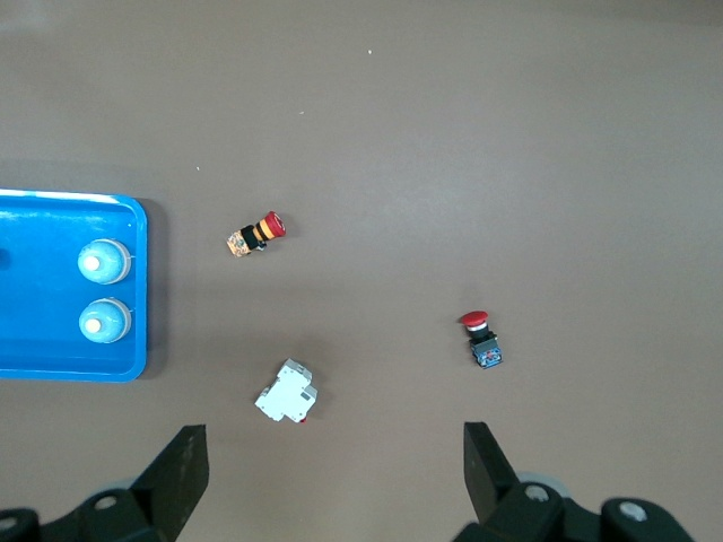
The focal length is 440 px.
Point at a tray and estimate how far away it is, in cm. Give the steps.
Location: (46, 226)
Edge pixels: (73, 193), (73, 379)
Span in the image = 379 - 193 = 186 px
Actual span ~ 26.0 cm
Depth = focal length * actual span / span in the image = 440 * 26.0 / 186 = 61.5 cm
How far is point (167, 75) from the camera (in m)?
0.607
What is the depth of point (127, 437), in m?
0.653
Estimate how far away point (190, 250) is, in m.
0.630
